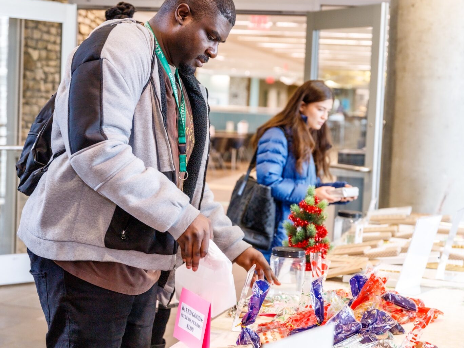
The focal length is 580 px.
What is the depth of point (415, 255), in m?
1.80
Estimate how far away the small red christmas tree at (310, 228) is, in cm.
182.2
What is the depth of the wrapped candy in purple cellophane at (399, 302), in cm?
148.4
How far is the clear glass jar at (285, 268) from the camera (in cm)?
171.8
